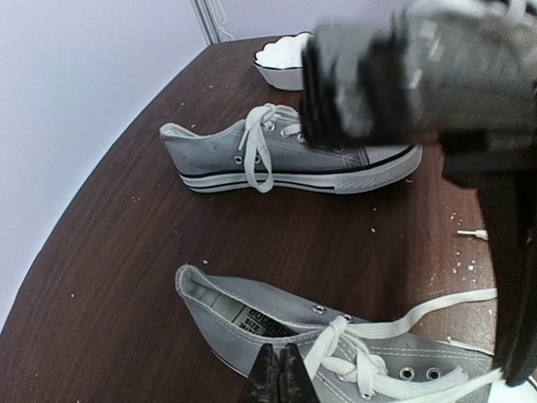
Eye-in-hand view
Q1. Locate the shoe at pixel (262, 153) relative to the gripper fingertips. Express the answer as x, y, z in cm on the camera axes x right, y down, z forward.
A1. (-1.3, -10.1, 14.3)

